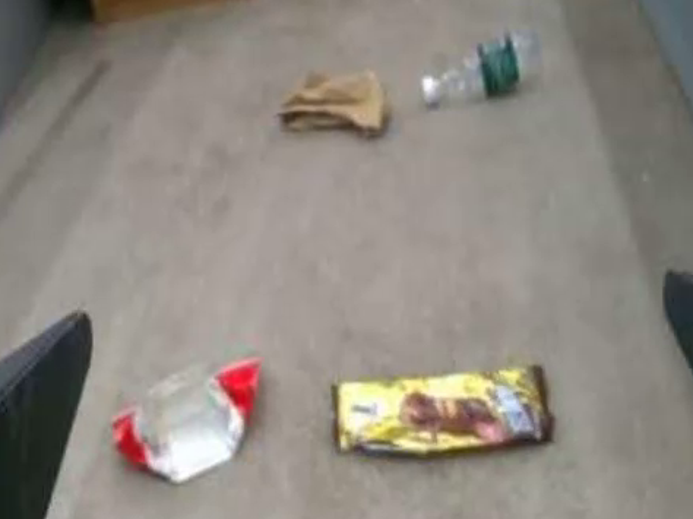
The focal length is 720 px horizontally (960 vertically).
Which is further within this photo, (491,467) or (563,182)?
(563,182)

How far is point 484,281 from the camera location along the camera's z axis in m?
0.84

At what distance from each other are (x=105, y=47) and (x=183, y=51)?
0.24m

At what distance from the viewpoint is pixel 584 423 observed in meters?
0.67

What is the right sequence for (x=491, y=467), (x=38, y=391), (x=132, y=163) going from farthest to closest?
(x=132, y=163)
(x=491, y=467)
(x=38, y=391)

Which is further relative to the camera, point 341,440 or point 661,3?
point 661,3

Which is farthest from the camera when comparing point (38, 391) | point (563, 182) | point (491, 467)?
point (563, 182)

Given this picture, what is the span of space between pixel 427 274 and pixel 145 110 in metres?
0.72

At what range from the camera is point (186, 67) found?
4.826 ft

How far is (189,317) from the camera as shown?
35.01 inches

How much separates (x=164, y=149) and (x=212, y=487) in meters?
0.64

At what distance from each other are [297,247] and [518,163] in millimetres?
314

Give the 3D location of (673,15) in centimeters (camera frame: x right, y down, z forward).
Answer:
(44.8, -25.3, 99.6)

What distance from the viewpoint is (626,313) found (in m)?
0.76

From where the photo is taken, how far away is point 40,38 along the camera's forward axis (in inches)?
67.02

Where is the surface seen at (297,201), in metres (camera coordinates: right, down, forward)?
(-0.071, -0.064, 1.032)

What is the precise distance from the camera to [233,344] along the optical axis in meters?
0.84

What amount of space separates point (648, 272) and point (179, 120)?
832 mm

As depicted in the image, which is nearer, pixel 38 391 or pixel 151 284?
pixel 38 391

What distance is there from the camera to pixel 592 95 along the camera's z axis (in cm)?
108.4

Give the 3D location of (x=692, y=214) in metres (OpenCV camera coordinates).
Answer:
(0.401, -0.040, 0.849)

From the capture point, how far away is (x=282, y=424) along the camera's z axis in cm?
74.0

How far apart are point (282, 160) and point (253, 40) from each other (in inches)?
18.01
